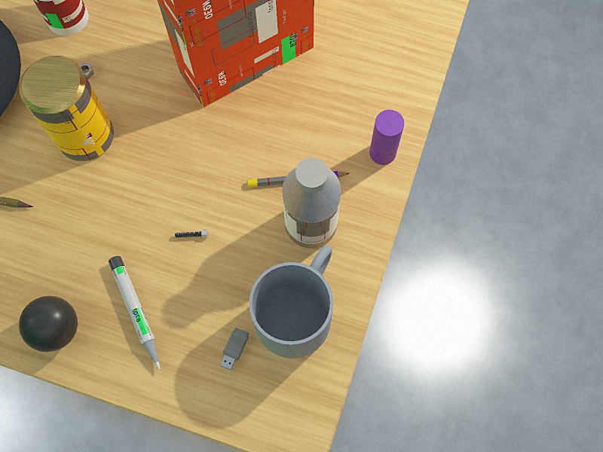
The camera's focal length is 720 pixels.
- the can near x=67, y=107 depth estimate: 71.5 centimetres
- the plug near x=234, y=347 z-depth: 74.7 centimetres
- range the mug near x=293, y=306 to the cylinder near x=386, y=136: 20.3 centimetres
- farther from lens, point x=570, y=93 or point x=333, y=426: point x=570, y=93
